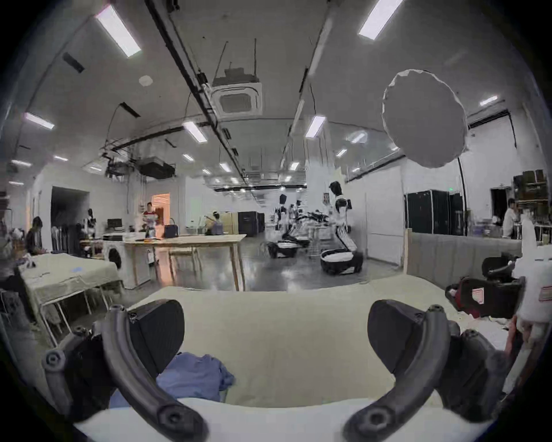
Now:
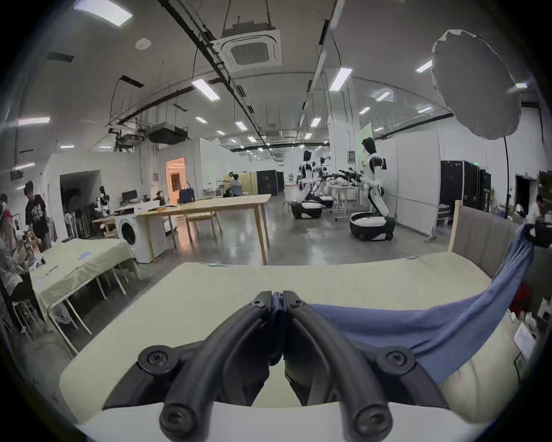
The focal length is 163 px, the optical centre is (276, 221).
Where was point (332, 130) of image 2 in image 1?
[309, 173]
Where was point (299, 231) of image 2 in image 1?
[274, 269]
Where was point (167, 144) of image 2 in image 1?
[154, 178]
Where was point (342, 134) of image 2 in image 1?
[318, 177]
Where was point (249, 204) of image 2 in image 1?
[227, 242]
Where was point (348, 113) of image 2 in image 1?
[323, 157]
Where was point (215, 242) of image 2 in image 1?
[195, 278]
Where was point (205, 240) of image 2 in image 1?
[185, 275]
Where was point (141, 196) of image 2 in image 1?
[126, 225]
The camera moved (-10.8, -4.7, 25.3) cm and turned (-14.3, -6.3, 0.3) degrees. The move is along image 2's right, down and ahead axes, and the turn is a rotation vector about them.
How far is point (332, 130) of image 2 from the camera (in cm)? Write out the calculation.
Same point in image 1: (309, 173)
Lens distortion: too large to triangulate
Estimated depth ≈ 498.1 cm
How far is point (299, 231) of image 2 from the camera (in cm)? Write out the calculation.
Same point in image 1: (274, 269)
Lens distortion: small
With the camera's turn undone = (274, 269) rotated by (14.3, 6.3, -0.3) degrees = (292, 227)
Parallax in x = 292 - 299 = -7 px, too small to triangulate
Estimated depth ≈ 294.6 cm
